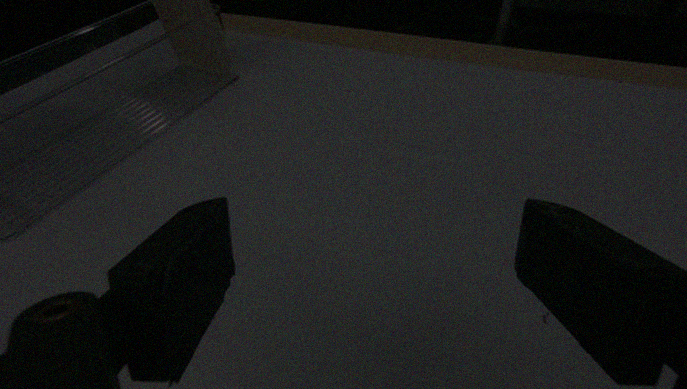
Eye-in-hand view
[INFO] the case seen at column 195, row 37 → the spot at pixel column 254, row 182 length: 8.2 in
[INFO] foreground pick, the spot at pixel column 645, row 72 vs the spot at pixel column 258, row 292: the spot at pixel column 258, row 292
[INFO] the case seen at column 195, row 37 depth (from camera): 14.6 in
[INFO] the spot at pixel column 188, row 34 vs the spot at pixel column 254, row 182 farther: the spot at pixel column 188, row 34
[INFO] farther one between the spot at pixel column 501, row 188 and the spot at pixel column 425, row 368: the spot at pixel column 501, row 188
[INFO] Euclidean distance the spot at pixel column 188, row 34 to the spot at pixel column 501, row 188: 13.6 in
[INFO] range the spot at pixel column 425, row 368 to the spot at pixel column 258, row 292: 3.8 in
